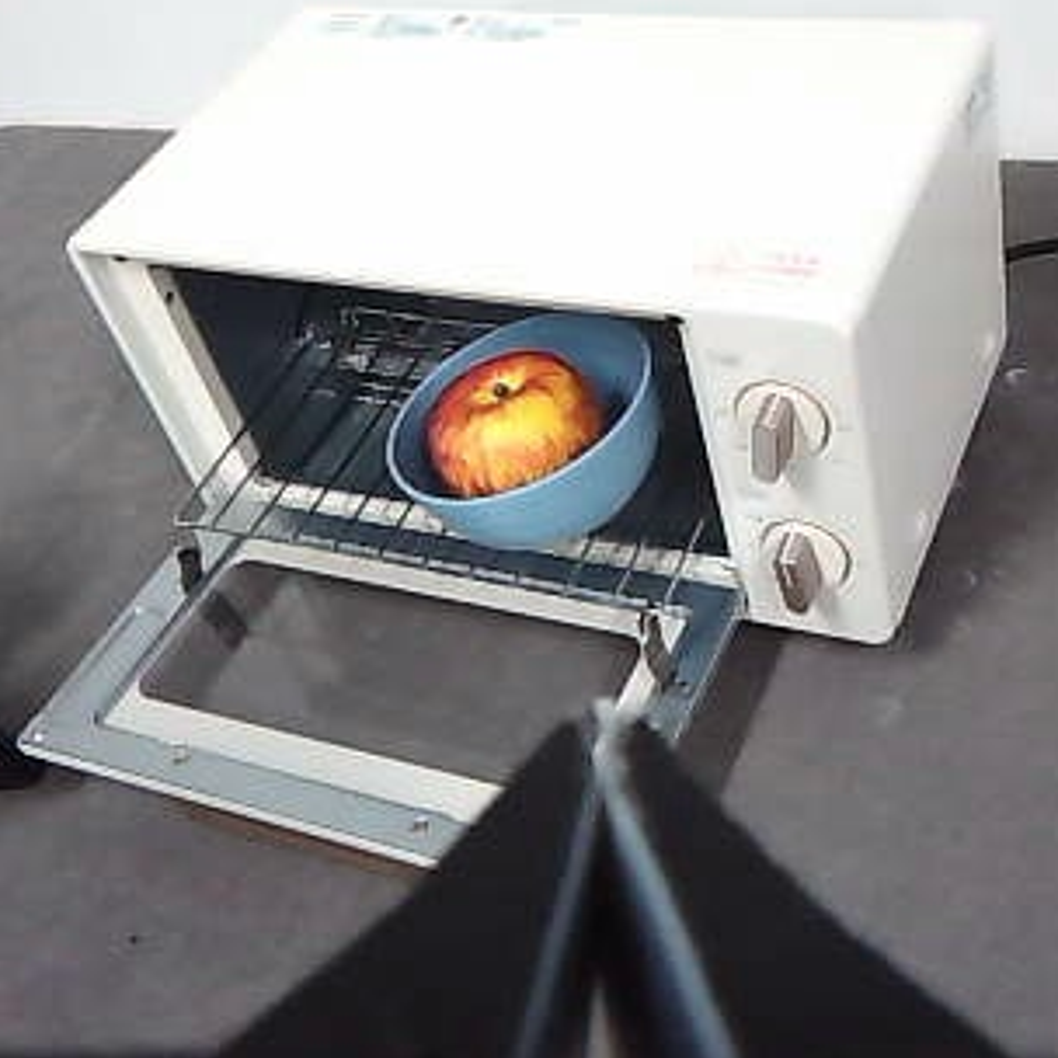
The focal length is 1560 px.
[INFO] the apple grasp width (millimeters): 71
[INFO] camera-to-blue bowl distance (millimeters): 627
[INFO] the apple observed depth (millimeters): 637
